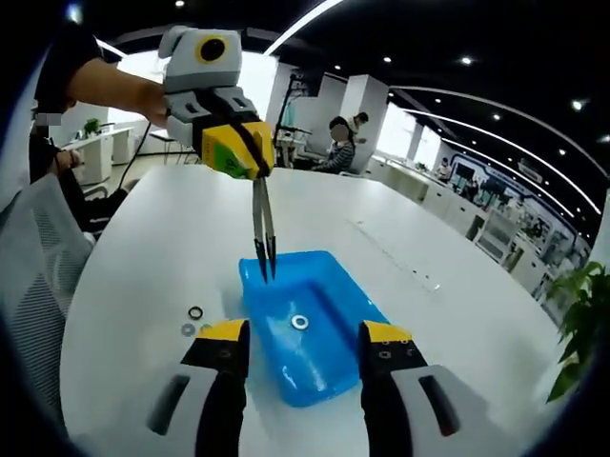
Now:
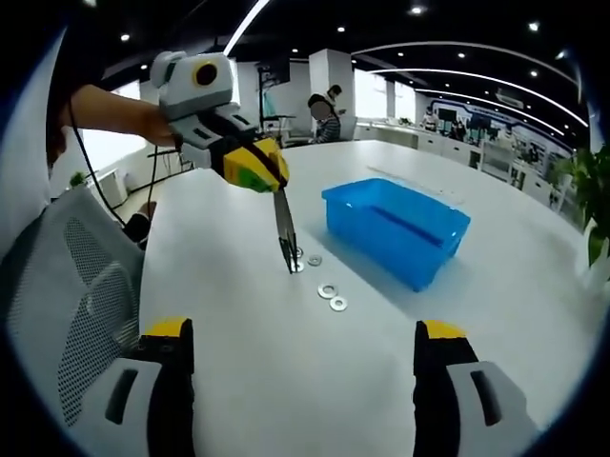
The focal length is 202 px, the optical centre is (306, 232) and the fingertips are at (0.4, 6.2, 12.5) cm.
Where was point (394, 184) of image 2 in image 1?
[340, 265]
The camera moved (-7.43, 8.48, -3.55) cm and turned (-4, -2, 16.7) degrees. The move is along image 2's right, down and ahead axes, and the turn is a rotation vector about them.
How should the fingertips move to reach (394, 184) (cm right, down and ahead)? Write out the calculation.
Same point in image 1: (340, 265)
Lens distortion: too large to triangulate
Depth by eye ≈ 28.2 cm
Right of the camera ≈ 13.5 cm
Down from the camera ≈ -7.4 cm
From the fingertips = (right, down, depth) - fingertips = (13.5, -7.4, 28.2) - (0.4, 6.2, 12.5) = (13.1, -13.6, 15.7) cm
Between the fingers? no
